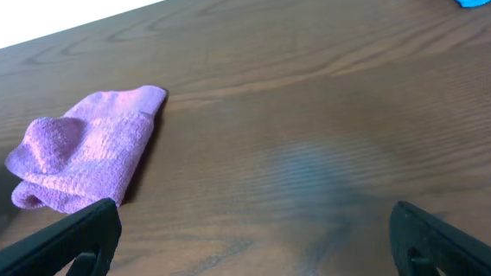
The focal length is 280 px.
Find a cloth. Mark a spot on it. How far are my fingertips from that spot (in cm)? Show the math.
Where the fingertips would meet: at (250, 221), depth ≈ 9.5 cm
Cloth: at (73, 159), depth ≈ 32.4 cm
Ahead = object depth − fingertip depth = 32.4 − 9.5 = 22.9 cm
Right of the fingertips ≈ -20.6 cm
Down from the fingertips ≈ 1.3 cm
Straight-line distance = √(ahead² + right² + down²) = √(22.9² + (-20.6)² + 1.3²) = 30.8 cm
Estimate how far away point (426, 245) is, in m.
0.075
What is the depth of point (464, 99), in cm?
27.9
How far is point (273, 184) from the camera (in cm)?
27.5
